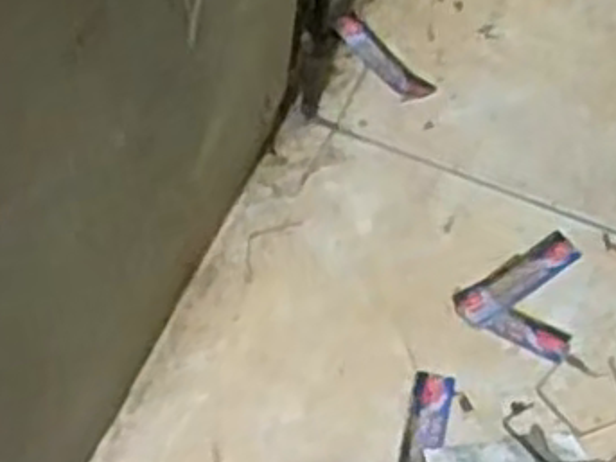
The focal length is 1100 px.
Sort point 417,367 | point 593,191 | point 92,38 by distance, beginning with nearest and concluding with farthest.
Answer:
point 92,38 < point 417,367 < point 593,191

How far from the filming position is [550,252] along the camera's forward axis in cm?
74.0

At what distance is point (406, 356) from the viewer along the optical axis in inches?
26.93

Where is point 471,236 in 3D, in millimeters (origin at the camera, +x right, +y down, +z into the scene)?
(109, 4, 741)

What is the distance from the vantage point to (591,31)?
2.892ft

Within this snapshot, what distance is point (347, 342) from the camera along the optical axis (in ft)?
2.258

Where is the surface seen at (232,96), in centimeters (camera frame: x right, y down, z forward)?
(-4.4, -7.7, 63.2)

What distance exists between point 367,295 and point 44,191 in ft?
1.091

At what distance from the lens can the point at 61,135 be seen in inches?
16.22

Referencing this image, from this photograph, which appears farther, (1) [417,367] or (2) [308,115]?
(2) [308,115]

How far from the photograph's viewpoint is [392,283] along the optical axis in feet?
2.355

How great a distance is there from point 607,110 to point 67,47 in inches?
21.12

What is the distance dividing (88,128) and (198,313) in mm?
272

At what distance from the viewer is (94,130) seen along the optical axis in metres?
0.441

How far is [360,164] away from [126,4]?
1.210 feet

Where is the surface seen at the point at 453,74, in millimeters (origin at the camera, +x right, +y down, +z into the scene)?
(108, -117, 833)

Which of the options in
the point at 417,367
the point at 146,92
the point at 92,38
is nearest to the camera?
the point at 92,38

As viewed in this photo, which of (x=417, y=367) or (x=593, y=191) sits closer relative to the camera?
(x=417, y=367)

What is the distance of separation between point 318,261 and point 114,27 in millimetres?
330

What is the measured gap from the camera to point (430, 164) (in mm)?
778

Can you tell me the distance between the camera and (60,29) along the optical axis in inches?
14.74

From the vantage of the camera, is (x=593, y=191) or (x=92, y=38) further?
(x=593, y=191)

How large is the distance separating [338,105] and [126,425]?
297 millimetres
